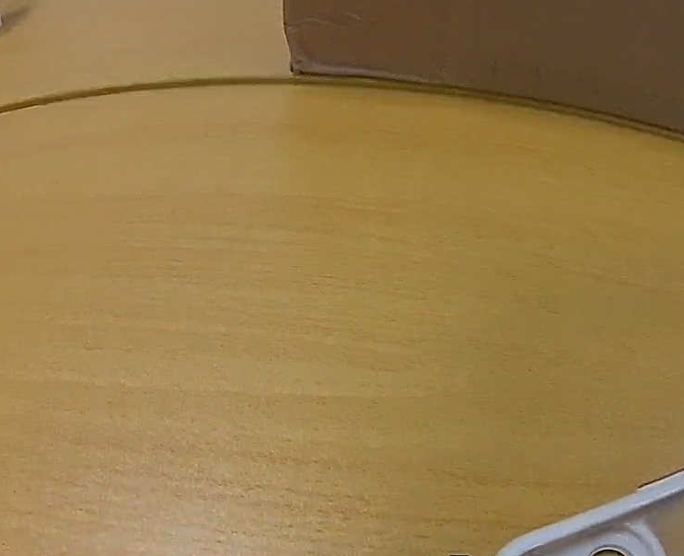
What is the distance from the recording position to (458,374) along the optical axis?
0.17 meters

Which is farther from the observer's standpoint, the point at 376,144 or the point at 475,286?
the point at 376,144

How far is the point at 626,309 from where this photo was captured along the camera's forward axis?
17.8 centimetres

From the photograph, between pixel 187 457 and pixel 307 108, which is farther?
pixel 307 108

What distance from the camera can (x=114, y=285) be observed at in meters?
0.20

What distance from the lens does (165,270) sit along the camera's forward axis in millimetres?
204

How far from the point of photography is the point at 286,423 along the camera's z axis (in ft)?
0.53

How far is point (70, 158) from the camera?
0.852 ft

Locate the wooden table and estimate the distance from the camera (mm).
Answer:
(218,338), 183 mm

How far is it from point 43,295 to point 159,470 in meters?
0.10

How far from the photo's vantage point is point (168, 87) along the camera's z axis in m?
0.29

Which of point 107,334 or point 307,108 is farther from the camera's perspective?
point 307,108

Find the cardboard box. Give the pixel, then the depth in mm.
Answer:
[587,34], 208 mm

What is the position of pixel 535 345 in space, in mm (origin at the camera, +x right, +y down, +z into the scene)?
(61, 21, 171)

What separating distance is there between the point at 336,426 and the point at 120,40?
317 mm

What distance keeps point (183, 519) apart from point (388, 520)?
59mm

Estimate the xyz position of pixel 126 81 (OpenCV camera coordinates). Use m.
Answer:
(-0.129, -0.118, 0.300)

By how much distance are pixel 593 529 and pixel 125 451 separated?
0.14 metres

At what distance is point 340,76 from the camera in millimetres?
264
